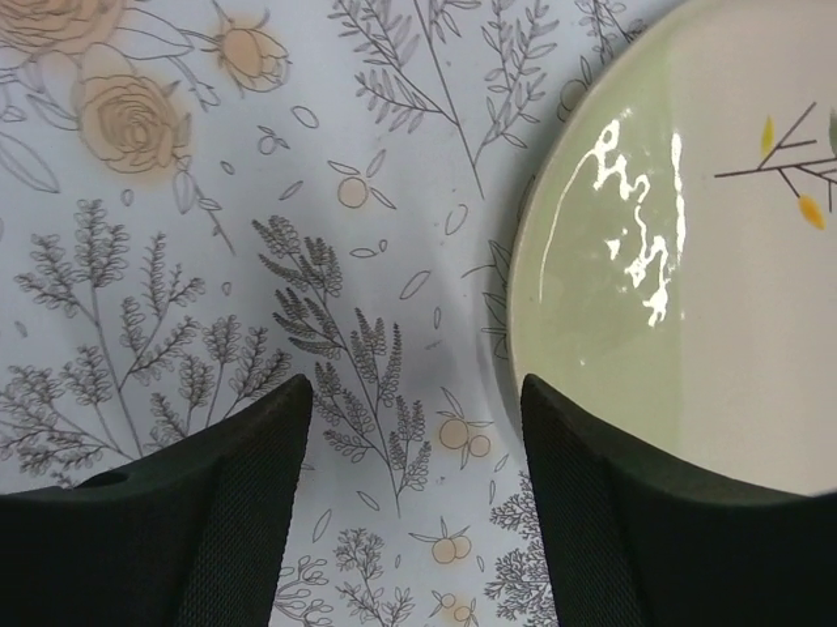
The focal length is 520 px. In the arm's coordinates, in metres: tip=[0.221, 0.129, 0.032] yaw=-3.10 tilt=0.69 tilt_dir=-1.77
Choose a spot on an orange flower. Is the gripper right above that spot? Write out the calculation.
Orange flower: pixel (132, 129)
Where the gripper would land: (401, 361)
Error right in the image ≈ -0.077 m
Error up in the image ≈ 0.071 m
Image right, in the arm's axes = (cos(yaw), sin(yaw)) = (cos(-3.10), sin(-3.10)) = (-0.999, -0.042)
Image up, in the arm's axes = (-sin(yaw), cos(yaw)) = (0.042, -0.999)
Move = error right · image right + error up · image up = -0.077 · (-0.999, -0.042) + 0.071 · (0.042, -0.999) = (0.080, -0.068) m
Goal = tip + move = (0.221, 0.129) + (0.080, -0.068) = (0.301, 0.061) m
Distance to move = √(0.080² + (-0.068)²) = 0.105 m
Lined up (within 0.02 m)? 0.105 ≥ 0.02, so no
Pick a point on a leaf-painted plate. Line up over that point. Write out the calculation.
Leaf-painted plate: pixel (672, 303)
Where the gripper would land: (401, 361)
Error right in the image ≈ 0.095 m
Error up in the image ≈ 0.018 m
Image right, in the arm's axes = (cos(yaw), sin(yaw)) = (cos(-3.10), sin(-3.10)) = (-0.999, -0.042)
Image up, in the arm's axes = (-sin(yaw), cos(yaw)) = (0.042, -0.999)
Move = error right · image right + error up · image up = 0.095 · (-0.999, -0.042) + 0.018 · (0.042, -0.999) = (-0.094, -0.022) m
Goal = tip + move = (0.221, 0.129) + (-0.094, -0.022) = (0.127, 0.107) m
Distance to move = √((-0.094)² + (-0.022)²) = 0.097 m
Lined up already (within 0.02 m)? 0.097 ≥ 0.02, so no
